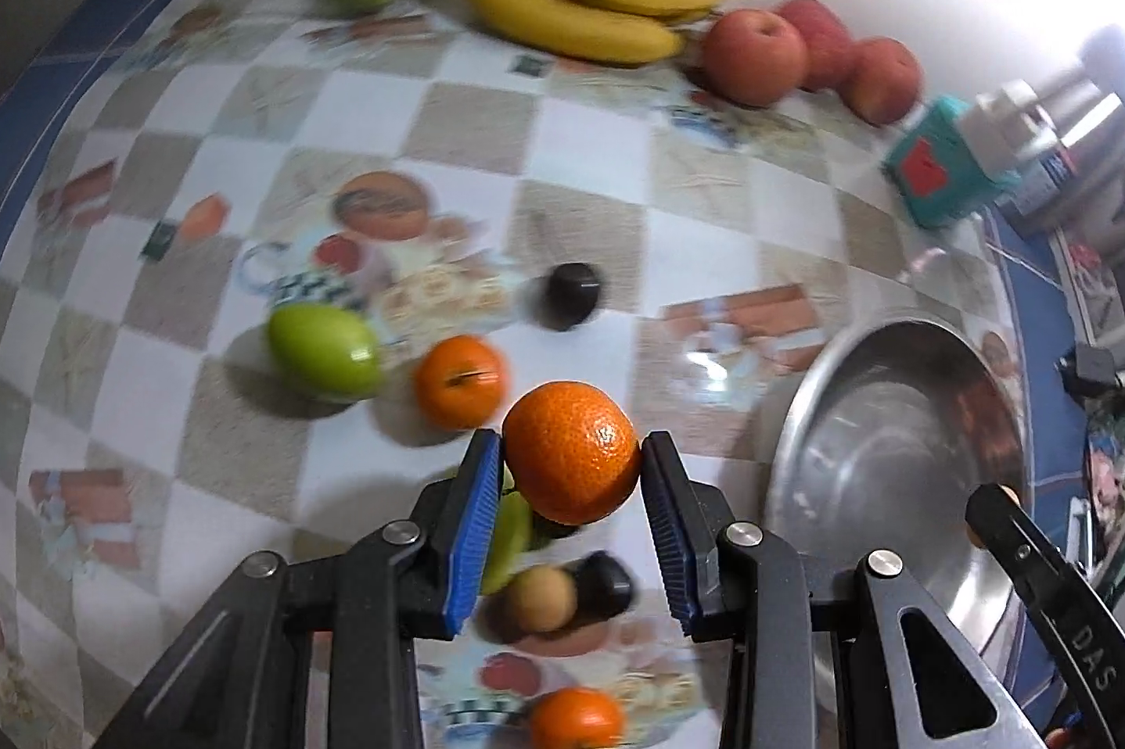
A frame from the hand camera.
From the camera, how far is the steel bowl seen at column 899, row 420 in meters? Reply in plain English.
The photo places the steel bowl seen at column 899, row 420 at a depth of 0.231 m.
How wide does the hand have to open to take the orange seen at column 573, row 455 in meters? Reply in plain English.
The width across the orange seen at column 573, row 455 works out to 0.033 m.
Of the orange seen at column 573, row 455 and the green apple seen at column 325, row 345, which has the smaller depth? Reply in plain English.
Between the green apple seen at column 325, row 345 and the orange seen at column 573, row 455, the nearer to the camera turns out to be the orange.
